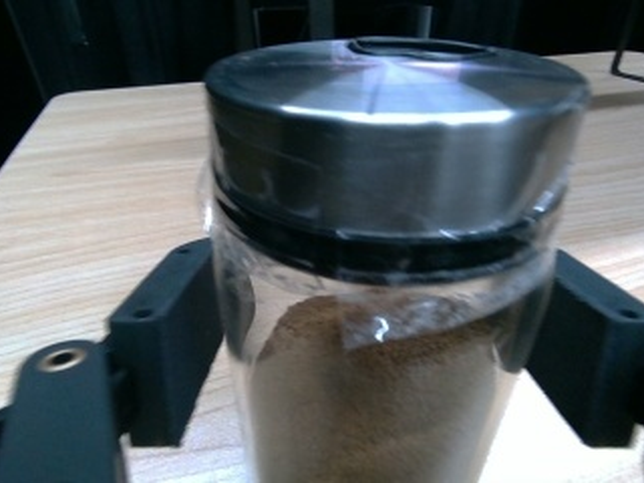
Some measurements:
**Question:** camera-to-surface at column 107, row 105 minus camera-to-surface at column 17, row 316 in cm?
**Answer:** 31.6 cm

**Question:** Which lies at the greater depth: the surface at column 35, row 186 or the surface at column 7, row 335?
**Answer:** the surface at column 35, row 186

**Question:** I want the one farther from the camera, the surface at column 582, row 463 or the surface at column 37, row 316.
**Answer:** the surface at column 37, row 316

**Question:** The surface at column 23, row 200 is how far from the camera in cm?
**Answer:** 32.0 cm

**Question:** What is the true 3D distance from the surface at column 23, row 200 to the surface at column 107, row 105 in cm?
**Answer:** 25.6 cm

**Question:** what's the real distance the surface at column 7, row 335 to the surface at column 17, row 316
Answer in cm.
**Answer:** 1.3 cm

